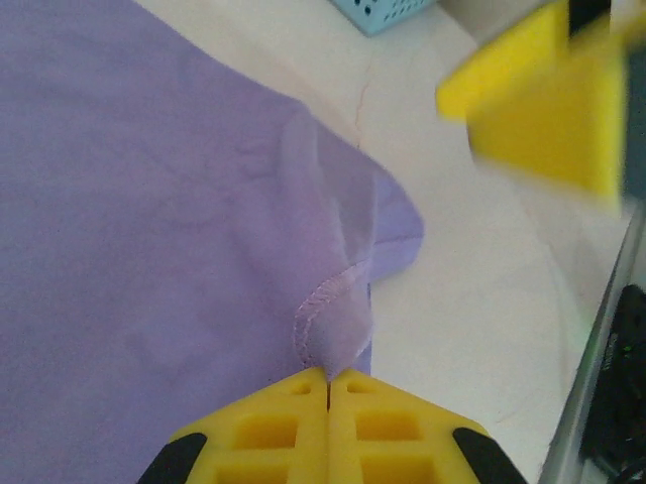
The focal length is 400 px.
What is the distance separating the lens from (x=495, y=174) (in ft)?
1.322

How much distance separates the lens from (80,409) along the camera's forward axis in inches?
7.62

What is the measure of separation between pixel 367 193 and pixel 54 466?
0.806ft

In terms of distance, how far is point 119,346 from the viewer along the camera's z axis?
211 mm

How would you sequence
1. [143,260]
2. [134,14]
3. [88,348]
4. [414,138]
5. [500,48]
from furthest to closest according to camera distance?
[414,138] > [134,14] > [143,260] > [88,348] > [500,48]

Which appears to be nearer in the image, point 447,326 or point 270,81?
point 447,326

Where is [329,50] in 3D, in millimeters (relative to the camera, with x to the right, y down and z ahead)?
(6, -186, 385)

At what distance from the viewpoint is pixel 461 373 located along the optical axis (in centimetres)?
28.8

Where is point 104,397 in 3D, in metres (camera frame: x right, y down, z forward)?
(-0.111, 0.079, 0.199)

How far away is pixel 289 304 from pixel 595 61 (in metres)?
0.196

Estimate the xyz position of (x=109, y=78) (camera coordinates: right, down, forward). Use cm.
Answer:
(-15.1, -11.6, 27.8)

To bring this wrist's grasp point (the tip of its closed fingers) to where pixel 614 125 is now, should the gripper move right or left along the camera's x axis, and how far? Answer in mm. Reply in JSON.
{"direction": "right", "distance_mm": 63}

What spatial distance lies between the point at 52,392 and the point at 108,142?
15.4 cm

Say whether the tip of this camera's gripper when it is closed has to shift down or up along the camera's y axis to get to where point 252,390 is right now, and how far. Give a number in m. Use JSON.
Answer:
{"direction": "down", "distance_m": 0.050}

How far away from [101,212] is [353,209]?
0.541 ft

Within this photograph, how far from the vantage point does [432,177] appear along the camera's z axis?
36.4 cm

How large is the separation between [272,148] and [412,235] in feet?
0.417

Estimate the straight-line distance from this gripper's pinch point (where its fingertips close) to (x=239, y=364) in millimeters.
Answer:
148

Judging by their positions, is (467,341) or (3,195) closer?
(3,195)

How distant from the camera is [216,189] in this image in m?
0.272

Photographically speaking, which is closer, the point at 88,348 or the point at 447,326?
the point at 88,348

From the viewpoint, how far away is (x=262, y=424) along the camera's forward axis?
0.238 feet

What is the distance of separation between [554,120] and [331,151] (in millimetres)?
232

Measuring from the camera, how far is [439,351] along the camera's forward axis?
0.289 metres

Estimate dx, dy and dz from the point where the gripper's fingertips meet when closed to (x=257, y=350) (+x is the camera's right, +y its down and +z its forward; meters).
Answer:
(-0.040, 0.030, 0.141)

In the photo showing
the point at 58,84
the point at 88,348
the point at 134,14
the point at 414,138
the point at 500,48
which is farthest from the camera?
the point at 414,138

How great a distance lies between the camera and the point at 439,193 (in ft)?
1.179
